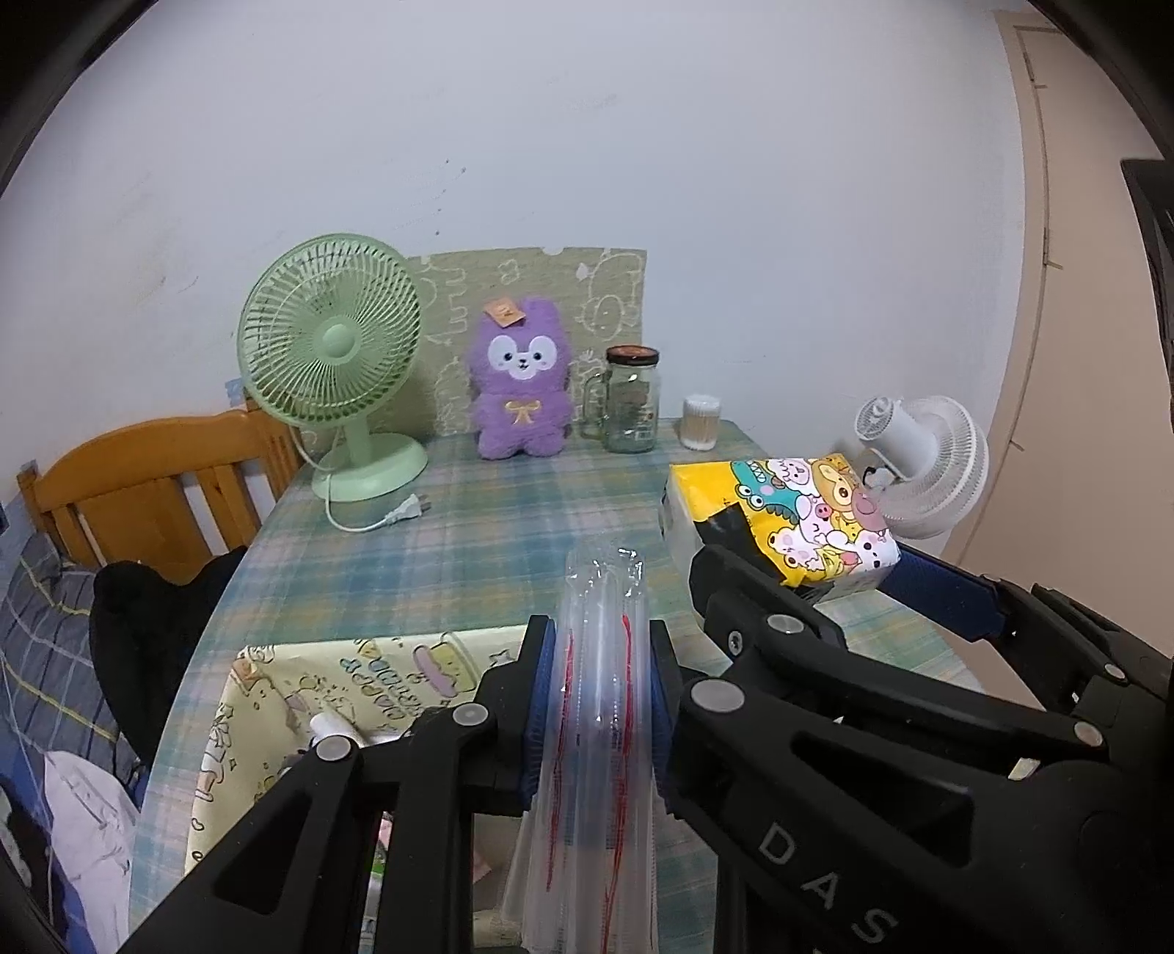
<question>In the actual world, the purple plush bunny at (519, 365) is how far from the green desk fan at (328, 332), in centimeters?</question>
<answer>26 centimeters</answer>
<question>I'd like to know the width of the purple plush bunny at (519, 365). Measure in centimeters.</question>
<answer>13 centimeters</answer>
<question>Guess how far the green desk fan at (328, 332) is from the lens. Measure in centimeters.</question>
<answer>37 centimeters</answer>
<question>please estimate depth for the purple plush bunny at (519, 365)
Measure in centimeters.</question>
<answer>56 centimeters</answer>
